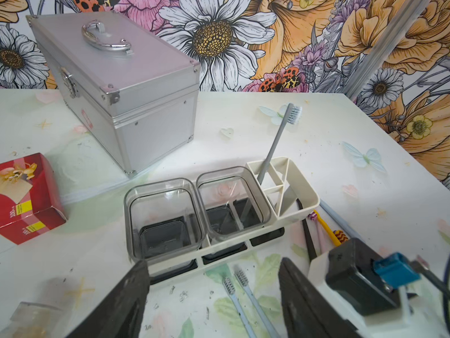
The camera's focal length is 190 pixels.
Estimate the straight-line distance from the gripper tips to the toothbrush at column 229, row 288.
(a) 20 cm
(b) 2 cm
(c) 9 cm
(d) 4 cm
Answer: (a) 20 cm
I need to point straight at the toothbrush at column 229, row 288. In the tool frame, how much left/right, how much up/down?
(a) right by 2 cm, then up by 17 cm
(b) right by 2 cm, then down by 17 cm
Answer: (b) right by 2 cm, then down by 17 cm
